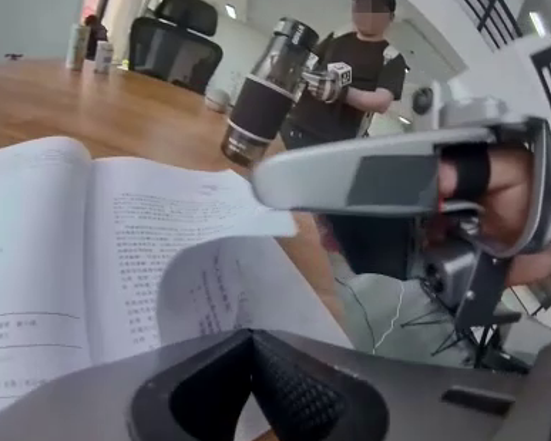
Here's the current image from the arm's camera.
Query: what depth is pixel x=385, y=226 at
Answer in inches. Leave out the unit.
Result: 4.4
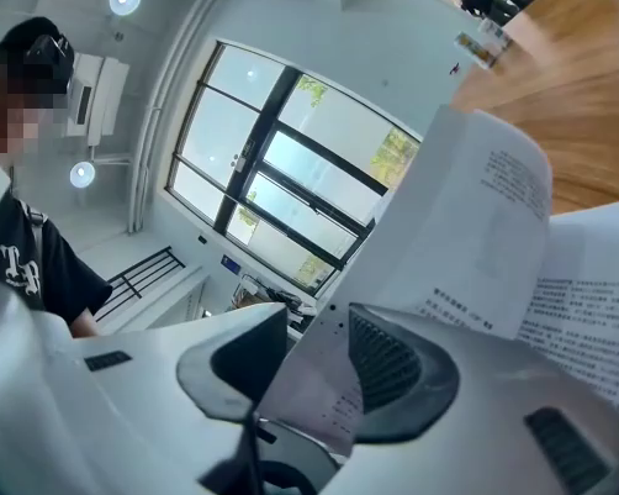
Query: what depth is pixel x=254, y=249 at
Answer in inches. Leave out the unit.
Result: 154.5
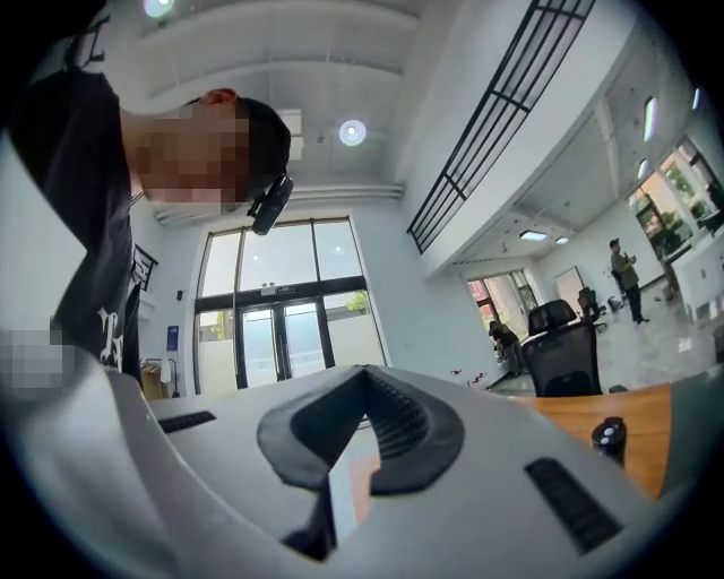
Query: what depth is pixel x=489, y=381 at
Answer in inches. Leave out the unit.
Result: 108.6
